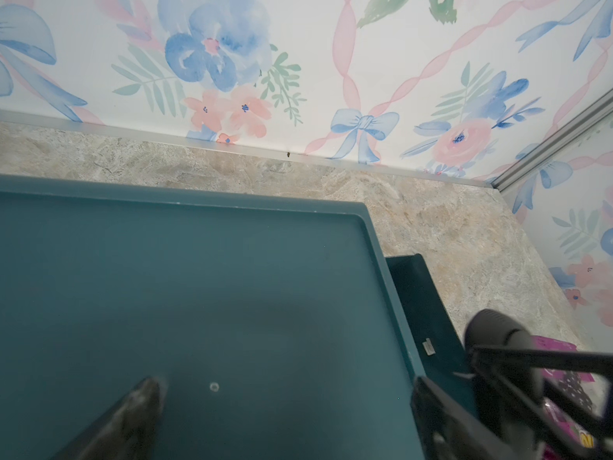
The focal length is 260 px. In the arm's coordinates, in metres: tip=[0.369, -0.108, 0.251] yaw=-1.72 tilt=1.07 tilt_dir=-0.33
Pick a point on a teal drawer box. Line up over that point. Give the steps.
Teal drawer box: pixel (162, 284)
Going straight down, the gripper lands at: (275, 391)
Gap right in the image ≈ -0.052 m
Gap up in the image ≈ 0.039 m
Image right, in the arm's axes = (cos(yaw), sin(yaw)) = (cos(-1.72), sin(-1.72)) = (-0.149, -0.989)
Image up, in the arm's axes = (-sin(yaw), cos(yaw)) = (0.989, -0.149)
Move = gap right · image right + gap up · image up = -0.052 · (-0.149, -0.989) + 0.039 · (0.989, -0.149) = (0.046, 0.046) m
Goal = tip + move = (0.369, -0.108) + (0.046, 0.046) = (0.415, -0.062) m
Distance to move = √(0.046² + 0.046²) = 0.065 m
Lined up already (within 0.02 m)? 0.065 ≥ 0.02, so no
